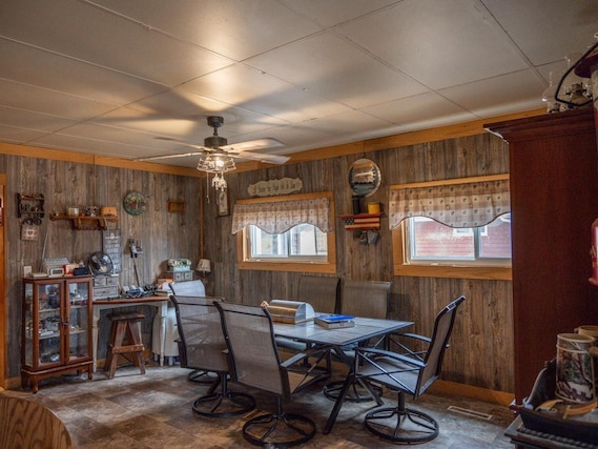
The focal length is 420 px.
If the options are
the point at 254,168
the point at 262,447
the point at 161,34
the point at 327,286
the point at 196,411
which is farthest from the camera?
the point at 254,168

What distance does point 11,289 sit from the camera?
4182 mm

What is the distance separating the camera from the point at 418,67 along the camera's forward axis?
2.53 meters

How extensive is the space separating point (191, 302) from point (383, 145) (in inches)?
95.9

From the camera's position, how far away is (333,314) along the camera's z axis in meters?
3.98

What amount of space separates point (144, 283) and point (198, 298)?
87.8 inches

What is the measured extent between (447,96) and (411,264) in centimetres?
169

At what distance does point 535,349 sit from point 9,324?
466cm

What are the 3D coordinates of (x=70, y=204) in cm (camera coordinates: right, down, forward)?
(-256, -22, 468)

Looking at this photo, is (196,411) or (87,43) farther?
(196,411)

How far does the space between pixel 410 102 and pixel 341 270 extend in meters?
2.06

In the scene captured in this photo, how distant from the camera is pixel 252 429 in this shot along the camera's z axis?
3167 millimetres

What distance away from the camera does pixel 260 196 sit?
538cm

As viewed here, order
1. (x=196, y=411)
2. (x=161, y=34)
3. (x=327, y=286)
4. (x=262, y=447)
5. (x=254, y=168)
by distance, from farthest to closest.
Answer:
(x=254, y=168) > (x=327, y=286) > (x=196, y=411) > (x=262, y=447) > (x=161, y=34)

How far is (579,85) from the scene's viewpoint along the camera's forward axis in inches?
50.7

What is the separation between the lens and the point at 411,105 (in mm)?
3289

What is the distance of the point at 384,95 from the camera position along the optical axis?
3.02 meters

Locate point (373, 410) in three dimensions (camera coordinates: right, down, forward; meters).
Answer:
(0.62, 1.55, 3.49)

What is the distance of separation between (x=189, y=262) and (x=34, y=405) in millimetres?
4975

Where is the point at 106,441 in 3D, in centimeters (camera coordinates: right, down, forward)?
(-139, 157, 303)

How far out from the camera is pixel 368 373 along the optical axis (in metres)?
3.08

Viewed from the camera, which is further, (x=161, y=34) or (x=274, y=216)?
(x=274, y=216)
